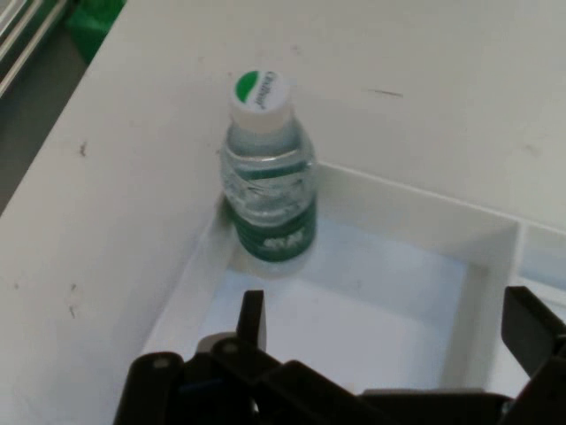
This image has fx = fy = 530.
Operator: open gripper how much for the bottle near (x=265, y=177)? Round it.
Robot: I'd estimate 6 centimeters.
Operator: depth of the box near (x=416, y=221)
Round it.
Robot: Maybe 39 centimeters.
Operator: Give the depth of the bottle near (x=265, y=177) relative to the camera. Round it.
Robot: Around 30 centimeters.
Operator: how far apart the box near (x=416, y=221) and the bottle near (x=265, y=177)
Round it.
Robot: Around 14 centimeters.
